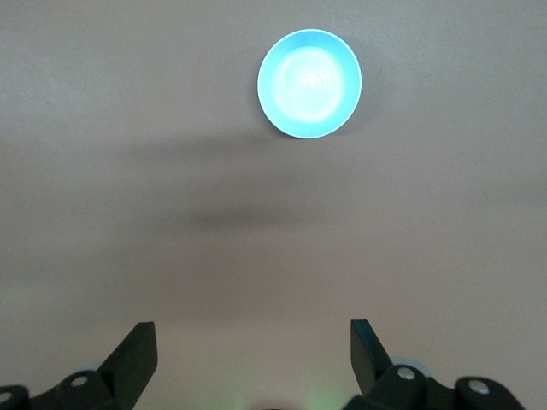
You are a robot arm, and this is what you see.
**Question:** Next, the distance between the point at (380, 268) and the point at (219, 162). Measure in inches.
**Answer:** Around 11.2 in.

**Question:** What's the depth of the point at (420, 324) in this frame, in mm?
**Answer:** Around 524 mm.

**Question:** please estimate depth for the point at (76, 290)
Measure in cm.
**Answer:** Close to 54.8 cm.

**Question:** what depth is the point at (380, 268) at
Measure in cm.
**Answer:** Its depth is about 49.7 cm.

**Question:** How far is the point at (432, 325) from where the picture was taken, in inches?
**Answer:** Around 20.6 in.

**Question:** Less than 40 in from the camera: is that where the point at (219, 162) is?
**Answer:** yes

